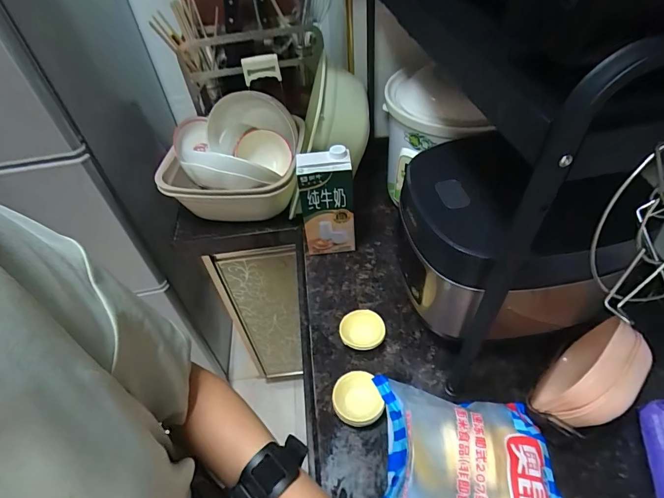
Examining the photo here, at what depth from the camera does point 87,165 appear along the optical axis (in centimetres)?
68.6

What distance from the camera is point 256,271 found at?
2.922 feet

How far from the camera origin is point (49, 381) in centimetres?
17.9

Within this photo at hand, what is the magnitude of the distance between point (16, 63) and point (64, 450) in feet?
2.054

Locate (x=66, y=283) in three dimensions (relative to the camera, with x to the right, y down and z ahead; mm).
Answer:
(-157, 20, 225)

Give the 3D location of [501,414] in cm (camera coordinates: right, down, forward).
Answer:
(21.1, 20.6, 47.5)

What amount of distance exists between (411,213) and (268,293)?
0.552m

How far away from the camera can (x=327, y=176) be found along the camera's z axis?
1.957ft

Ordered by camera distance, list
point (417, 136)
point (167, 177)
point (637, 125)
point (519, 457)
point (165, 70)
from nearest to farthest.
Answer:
point (637, 125) → point (519, 457) → point (417, 136) → point (167, 177) → point (165, 70)

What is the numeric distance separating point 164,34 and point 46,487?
928mm

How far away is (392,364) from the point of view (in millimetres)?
572

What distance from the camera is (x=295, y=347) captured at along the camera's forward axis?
1.147m

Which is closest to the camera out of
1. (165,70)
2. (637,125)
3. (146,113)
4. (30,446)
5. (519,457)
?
(30,446)

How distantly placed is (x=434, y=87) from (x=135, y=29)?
0.810 meters

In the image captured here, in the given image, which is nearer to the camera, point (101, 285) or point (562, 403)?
point (101, 285)

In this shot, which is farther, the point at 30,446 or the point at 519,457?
the point at 519,457

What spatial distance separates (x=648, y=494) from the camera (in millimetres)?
446

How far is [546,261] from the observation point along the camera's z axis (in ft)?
1.331

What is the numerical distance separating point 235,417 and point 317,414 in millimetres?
233

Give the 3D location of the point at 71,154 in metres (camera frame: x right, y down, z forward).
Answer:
(-0.451, -0.163, 0.659)

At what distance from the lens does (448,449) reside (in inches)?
16.87

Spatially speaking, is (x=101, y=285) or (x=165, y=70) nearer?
(x=101, y=285)

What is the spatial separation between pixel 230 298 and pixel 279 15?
64.9 cm
